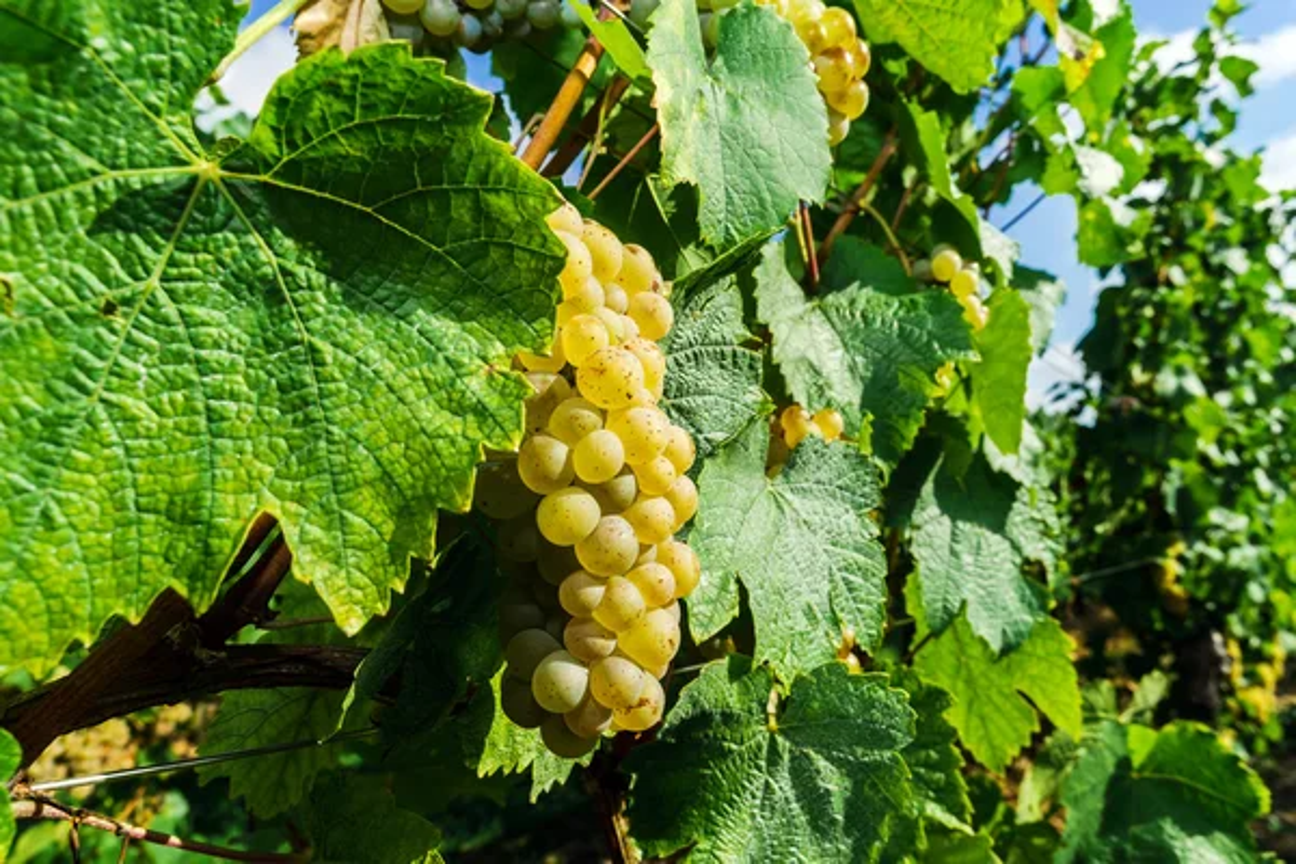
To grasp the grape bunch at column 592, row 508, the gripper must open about 0.061 meters.
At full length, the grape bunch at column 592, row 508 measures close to 0.144 meters.
